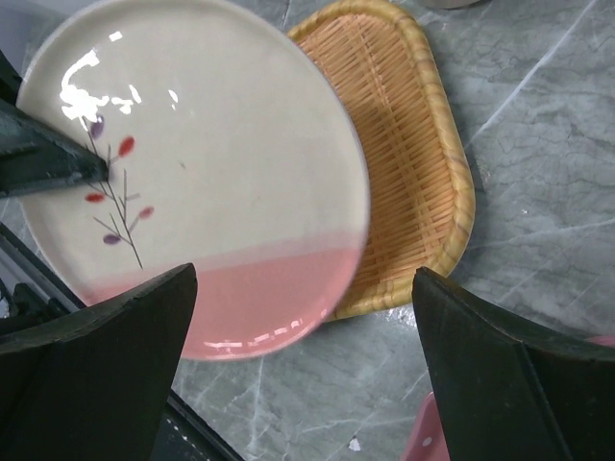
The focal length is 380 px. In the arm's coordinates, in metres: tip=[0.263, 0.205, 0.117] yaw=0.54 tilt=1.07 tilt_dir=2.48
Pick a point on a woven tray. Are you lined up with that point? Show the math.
Woven tray: at (404, 144)
Going straight down, the gripper lands at: (391, 270)
Gap right in the picture ≈ 0.011 m
Gap up in the picture ≈ 0.074 m
Picture right, in the arm's axes = (cos(yaw), sin(yaw)) = (cos(0.54), sin(0.54)) = (0.858, 0.514)
Picture up, in the arm's axes = (-sin(yaw), cos(yaw)) = (-0.514, 0.858)
Move = gap right × picture right + gap up × picture up = 0.011 × (0.858, 0.514) + 0.074 × (-0.514, 0.858) = (-0.029, 0.069) m
Target = tip + move = (0.263, 0.205) + (-0.029, 0.069) = (0.234, 0.274) m
Distance to move = √((-0.029)² + 0.069²) = 0.075 m
Lined up (within 0.02 m)? 0.075 ≥ 0.02, so no
